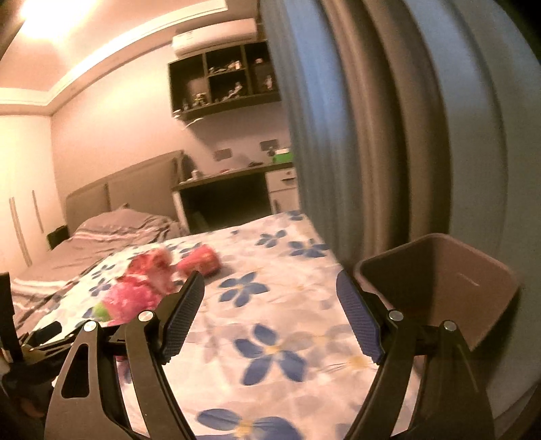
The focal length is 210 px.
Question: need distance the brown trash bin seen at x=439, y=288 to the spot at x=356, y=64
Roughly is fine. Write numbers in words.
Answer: fifty centimetres

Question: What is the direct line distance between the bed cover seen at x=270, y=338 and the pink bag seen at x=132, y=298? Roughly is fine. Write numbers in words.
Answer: twenty-three centimetres

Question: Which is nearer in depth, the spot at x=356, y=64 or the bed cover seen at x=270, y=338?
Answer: the bed cover seen at x=270, y=338

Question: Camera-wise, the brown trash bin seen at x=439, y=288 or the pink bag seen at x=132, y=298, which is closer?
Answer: the pink bag

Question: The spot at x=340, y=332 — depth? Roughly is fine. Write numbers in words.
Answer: twenty-three centimetres

